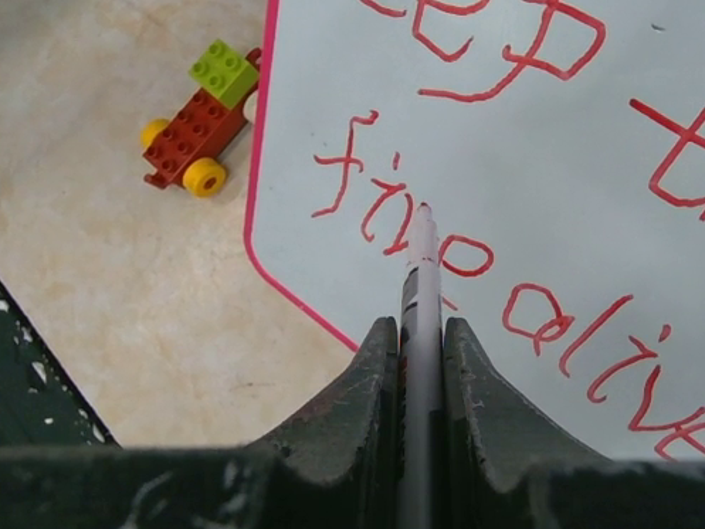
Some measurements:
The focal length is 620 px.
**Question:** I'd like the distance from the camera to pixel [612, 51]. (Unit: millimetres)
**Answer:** 192 mm

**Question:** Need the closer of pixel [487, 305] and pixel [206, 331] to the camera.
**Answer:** pixel [487, 305]

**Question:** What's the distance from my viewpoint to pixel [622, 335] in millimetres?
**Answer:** 244 mm

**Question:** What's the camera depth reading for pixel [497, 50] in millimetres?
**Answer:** 220 mm

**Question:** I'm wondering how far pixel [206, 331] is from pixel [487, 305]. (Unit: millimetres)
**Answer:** 223 mm

